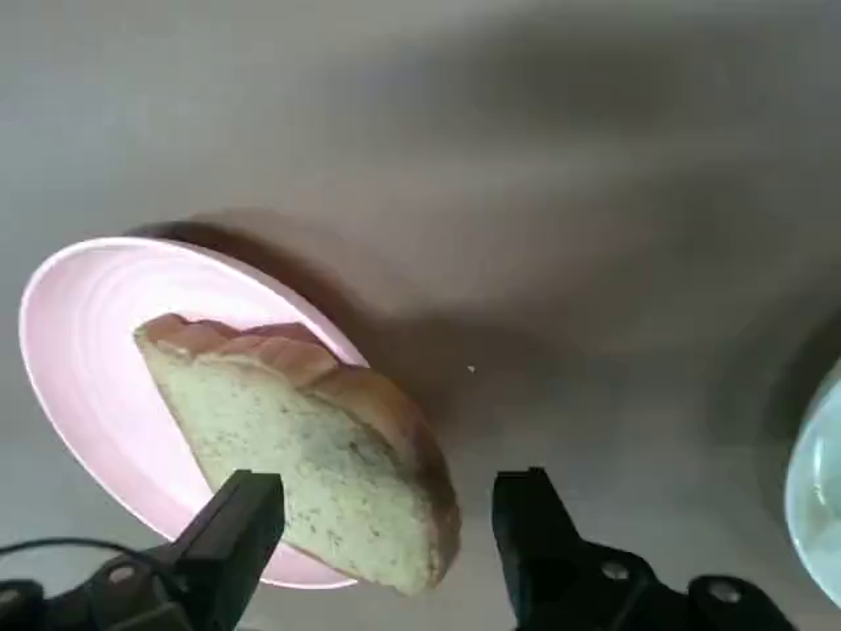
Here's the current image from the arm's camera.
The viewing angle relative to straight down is 34 deg.
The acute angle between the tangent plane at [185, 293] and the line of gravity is 79 deg.
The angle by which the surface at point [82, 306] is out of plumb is 51 deg.
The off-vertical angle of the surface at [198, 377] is 78 deg.
